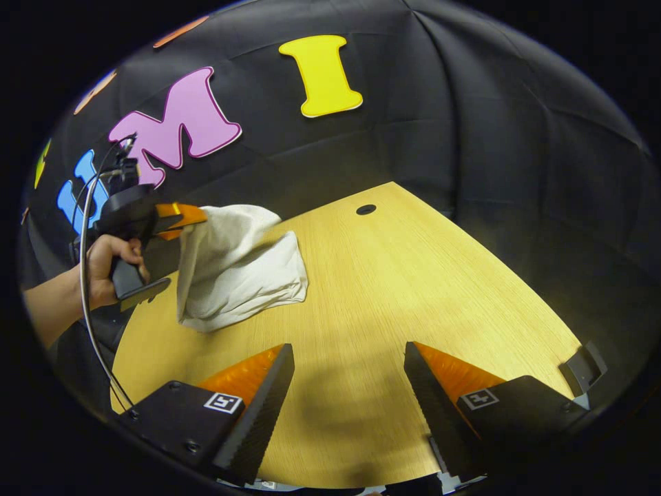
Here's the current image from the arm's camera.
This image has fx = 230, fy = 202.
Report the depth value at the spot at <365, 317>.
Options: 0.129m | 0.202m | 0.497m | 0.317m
0.317m
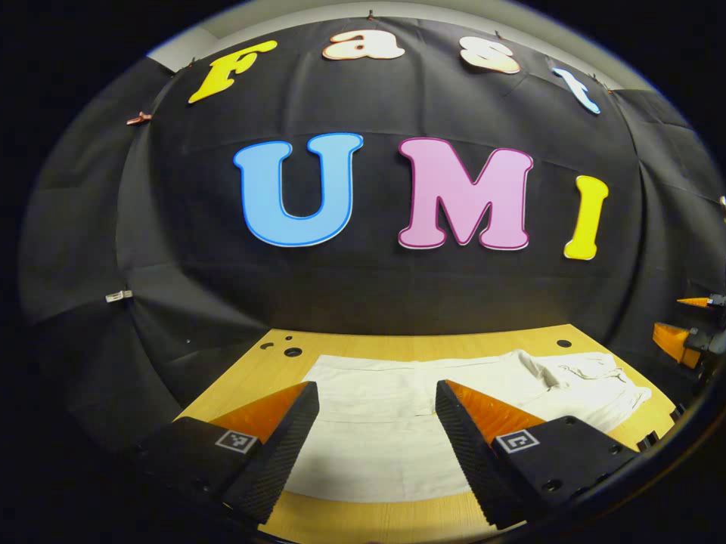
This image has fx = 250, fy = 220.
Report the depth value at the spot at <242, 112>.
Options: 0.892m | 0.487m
0.487m
